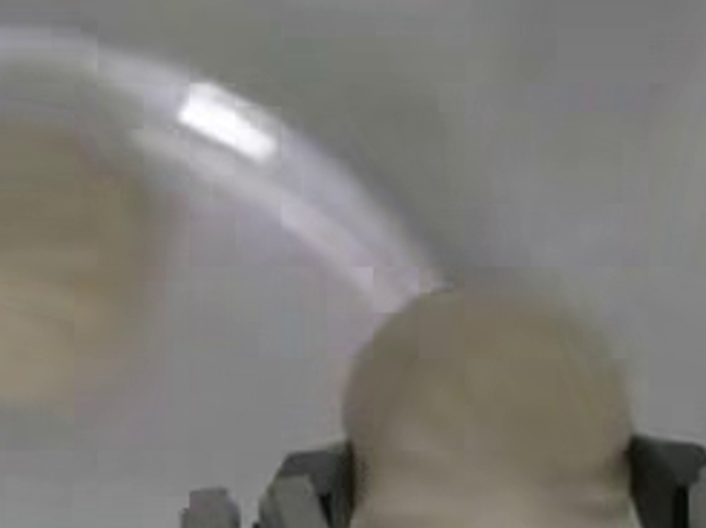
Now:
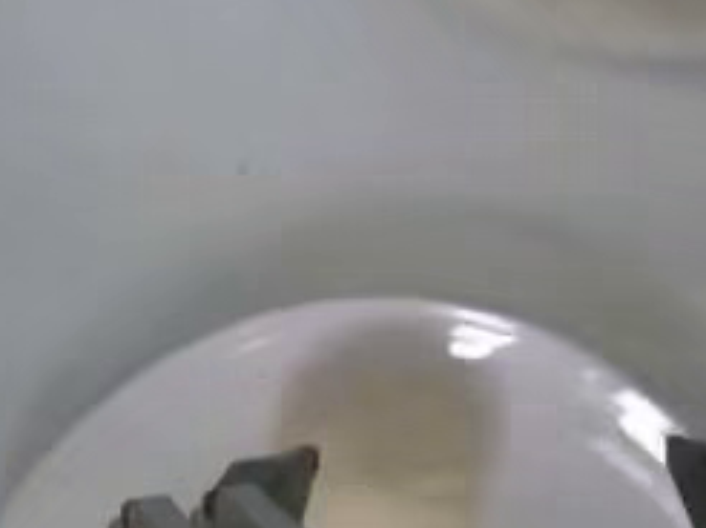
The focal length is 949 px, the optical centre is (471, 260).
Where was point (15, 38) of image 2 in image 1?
out of view
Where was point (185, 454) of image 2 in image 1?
out of view
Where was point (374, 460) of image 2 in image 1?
[8, 237]
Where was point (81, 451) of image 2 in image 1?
out of view
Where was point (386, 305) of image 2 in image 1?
[21, 35]
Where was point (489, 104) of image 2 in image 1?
out of view
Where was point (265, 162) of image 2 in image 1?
out of view
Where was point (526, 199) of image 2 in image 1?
out of view
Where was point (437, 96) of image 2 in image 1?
out of view
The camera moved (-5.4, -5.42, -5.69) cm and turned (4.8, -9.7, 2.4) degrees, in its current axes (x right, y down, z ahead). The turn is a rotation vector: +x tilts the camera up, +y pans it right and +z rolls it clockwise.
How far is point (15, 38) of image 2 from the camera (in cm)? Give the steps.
In image 1: out of view, so can't triangulate
Depth by eye ≈ 38.6 cm
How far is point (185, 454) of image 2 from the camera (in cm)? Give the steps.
In image 1: out of view, so can't triangulate
Depth by eye ≈ 35.2 cm
